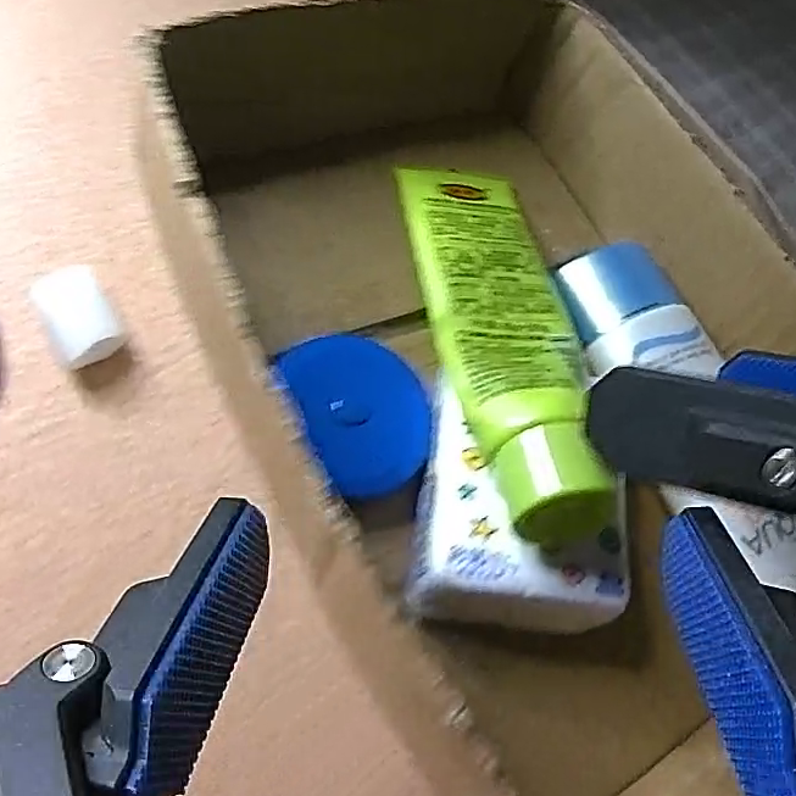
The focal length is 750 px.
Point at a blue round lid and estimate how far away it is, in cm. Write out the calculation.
Pixel: (363, 404)
Edges: (325, 335), (403, 486)
Apparent span = sqrt((403 - 325)^2 + (486 - 335)^2) = 170 px
True span ≈ 4.9 cm
Distance = focal length * true span / apparent span = 750 * 4.9 / 170 = 21.6 cm
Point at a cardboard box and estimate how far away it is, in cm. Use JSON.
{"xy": [580, 766], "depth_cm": 18.5}
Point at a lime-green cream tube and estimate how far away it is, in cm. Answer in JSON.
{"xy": [506, 343], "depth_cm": 21.1}
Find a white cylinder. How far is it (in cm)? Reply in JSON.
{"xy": [79, 321], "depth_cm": 19.8}
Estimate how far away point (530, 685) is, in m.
0.193
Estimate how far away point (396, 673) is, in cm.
15.2
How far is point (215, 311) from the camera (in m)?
0.181
